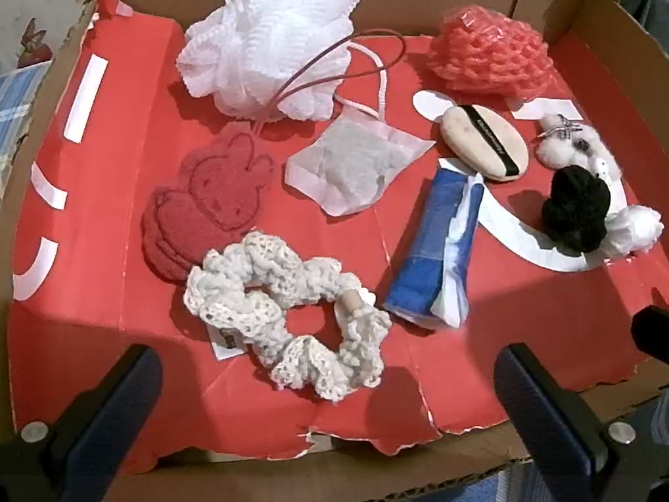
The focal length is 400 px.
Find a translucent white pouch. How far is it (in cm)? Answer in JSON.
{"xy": [356, 164], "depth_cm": 18.6}
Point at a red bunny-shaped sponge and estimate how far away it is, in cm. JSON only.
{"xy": [204, 203], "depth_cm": 15.0}
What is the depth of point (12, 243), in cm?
10.9
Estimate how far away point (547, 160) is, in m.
0.212
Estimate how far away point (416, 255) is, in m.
0.161
